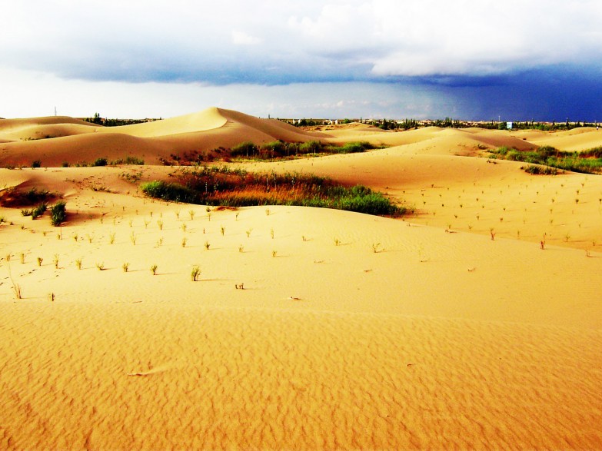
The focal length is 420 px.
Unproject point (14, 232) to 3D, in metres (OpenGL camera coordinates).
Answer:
(-7.07, -0.17, -10.39)

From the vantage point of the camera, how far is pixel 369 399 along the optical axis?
2880 millimetres

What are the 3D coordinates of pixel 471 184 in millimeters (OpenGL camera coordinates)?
(8484, 2030, -21292)

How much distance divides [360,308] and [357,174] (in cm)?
1790

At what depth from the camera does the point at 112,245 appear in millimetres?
8831

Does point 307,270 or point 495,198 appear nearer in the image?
point 307,270

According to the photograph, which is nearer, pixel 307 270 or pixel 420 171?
pixel 307 270

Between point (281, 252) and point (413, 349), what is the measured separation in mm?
4523

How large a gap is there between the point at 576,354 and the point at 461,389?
4.60 feet

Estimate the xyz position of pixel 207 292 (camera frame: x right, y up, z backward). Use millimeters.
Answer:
(-1237, -888, -5624)

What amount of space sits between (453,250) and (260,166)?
16992 millimetres

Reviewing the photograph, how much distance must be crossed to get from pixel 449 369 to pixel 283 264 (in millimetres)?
4098

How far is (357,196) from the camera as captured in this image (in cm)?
1761

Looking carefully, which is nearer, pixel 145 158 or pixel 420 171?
pixel 420 171

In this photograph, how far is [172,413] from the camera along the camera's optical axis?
2.68 meters

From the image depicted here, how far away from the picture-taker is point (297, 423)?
262cm

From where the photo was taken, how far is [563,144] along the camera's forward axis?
141 ft

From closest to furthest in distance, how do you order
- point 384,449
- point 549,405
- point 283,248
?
1. point 384,449
2. point 549,405
3. point 283,248

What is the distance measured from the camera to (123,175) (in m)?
17.5

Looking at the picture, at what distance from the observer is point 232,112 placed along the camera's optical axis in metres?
57.3

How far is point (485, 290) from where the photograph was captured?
601cm

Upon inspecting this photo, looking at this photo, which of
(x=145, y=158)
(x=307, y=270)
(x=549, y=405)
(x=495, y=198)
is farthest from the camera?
(x=145, y=158)

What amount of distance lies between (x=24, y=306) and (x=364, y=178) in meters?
19.0
